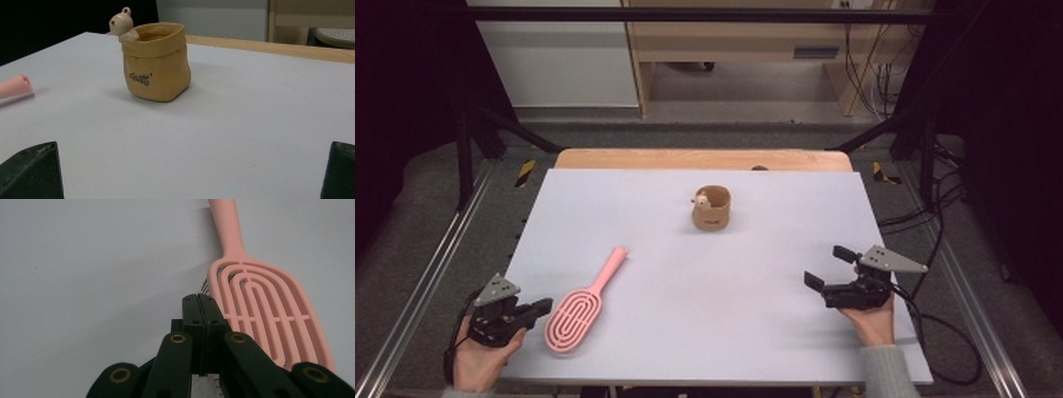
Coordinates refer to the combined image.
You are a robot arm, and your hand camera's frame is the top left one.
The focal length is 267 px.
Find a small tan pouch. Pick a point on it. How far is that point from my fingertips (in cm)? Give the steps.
Where the fingertips would meet: pixel (188, 148), depth: about 11.2 cm
Small tan pouch: pixel (154, 61), depth: about 29.5 cm
Forward = object depth - fingertip depth = 29.5 - 11.2 = 18.3 cm
Right of the fingertips: about -2.2 cm
Down from the fingertips: about -8.5 cm
Straight-line distance = sqrt(forward^2 + right^2 + down^2) = sqrt(18.3^2 + (-2.2)^2 + (-8.5)^2) = 20.3 cm
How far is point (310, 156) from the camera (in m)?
0.21
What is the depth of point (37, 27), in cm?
120.2
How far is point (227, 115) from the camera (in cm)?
28.2
